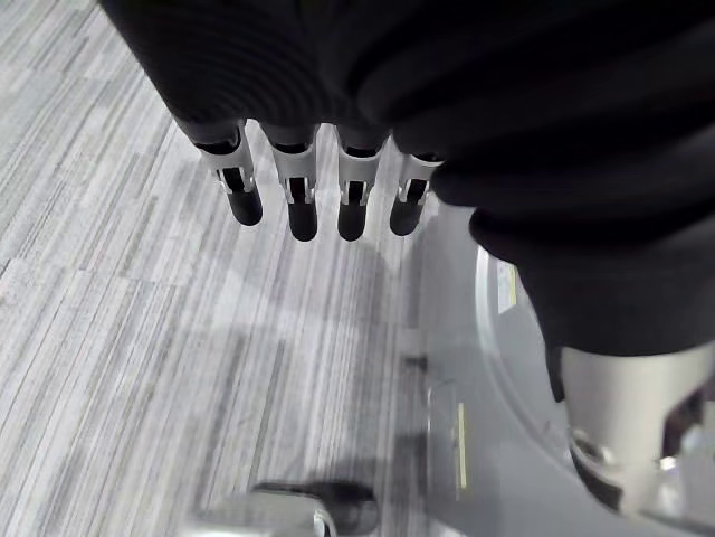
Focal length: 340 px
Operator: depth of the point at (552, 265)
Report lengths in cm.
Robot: around 6.5 cm
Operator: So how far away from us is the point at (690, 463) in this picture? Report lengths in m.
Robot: around 0.170 m
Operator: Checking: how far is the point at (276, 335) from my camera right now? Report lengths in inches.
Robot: around 21.9 in
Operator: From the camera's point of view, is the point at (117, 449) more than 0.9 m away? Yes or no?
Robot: no
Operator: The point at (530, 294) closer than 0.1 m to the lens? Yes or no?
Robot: yes
